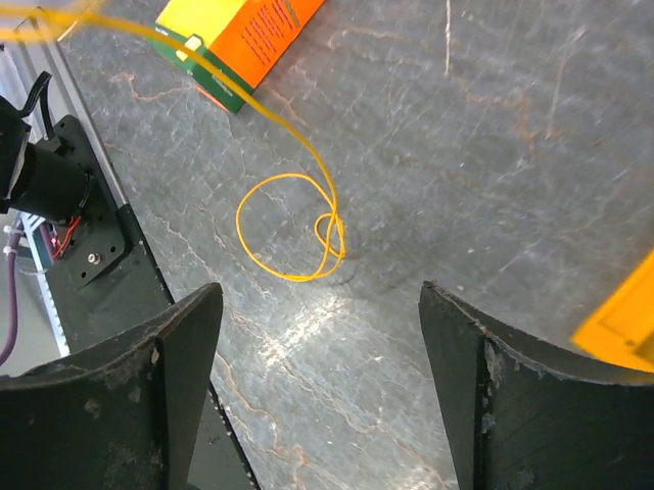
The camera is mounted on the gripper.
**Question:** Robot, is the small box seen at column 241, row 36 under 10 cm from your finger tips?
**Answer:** No

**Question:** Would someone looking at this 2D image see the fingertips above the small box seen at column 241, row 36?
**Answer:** No

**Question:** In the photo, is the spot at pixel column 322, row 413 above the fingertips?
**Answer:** No

